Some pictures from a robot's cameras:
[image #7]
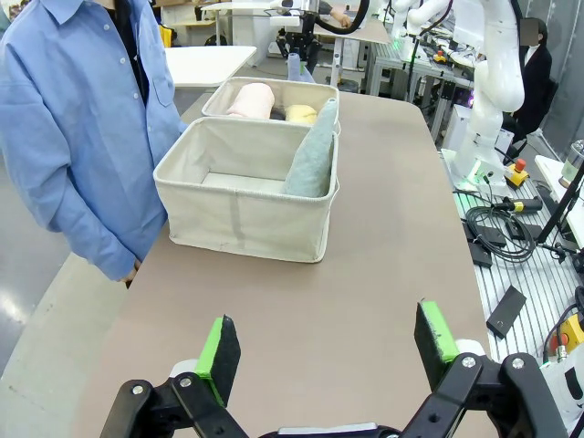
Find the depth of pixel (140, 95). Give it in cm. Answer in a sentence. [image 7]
From the lens, pixel (140, 95) is about 61.2 centimeters away.
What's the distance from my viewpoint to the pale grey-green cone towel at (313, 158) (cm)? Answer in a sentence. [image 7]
The z-distance from the camera to the pale grey-green cone towel at (313, 158) is 54.4 centimeters.
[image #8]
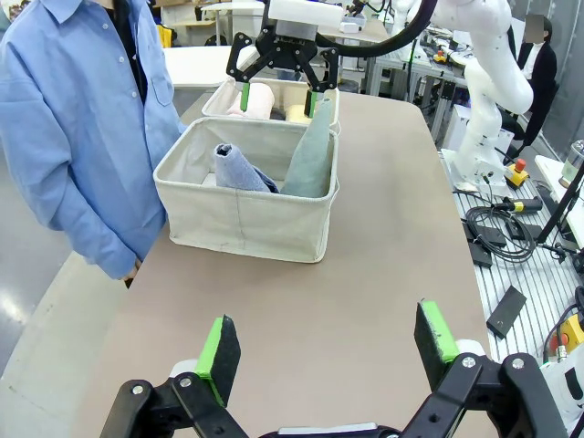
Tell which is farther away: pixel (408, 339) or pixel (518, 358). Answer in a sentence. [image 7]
Of pixel (408, 339) and pixel (518, 358), the one sitting further away is pixel (408, 339).
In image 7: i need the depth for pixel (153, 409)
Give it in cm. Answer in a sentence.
Pixel (153, 409) lies at roughly 8.5 centimeters from the camera.
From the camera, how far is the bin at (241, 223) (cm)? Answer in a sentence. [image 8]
In camera coordinates, the bin at (241, 223) has a depth of 50.9 centimeters.
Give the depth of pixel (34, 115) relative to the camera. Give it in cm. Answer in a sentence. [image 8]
The estimated depth of pixel (34, 115) from the camera is 41.9 centimeters.
